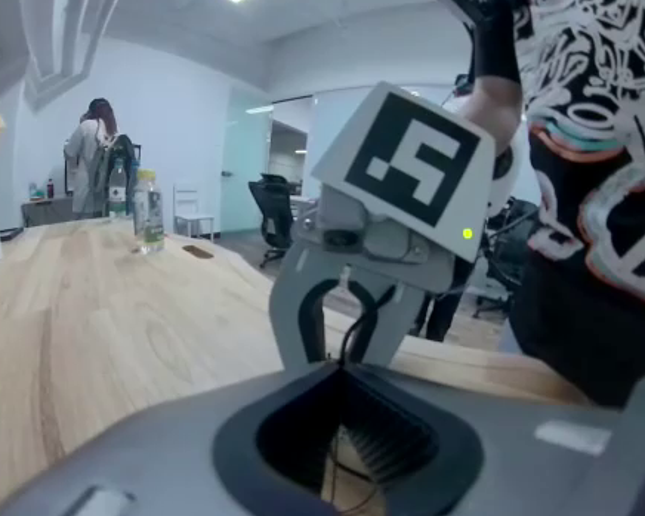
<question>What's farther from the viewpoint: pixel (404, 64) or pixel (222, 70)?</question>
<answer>The more distant is pixel (222, 70).</answer>
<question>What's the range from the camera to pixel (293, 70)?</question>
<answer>Estimated at 3.29 m.</answer>
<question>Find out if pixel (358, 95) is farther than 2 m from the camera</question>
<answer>Yes.</answer>
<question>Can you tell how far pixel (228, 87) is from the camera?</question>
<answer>3.04 m.</answer>
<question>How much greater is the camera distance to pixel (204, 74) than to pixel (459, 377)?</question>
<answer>By about 2.48 m.</answer>
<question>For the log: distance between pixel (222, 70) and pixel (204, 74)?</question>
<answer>Approximately 0.35 m.</answer>
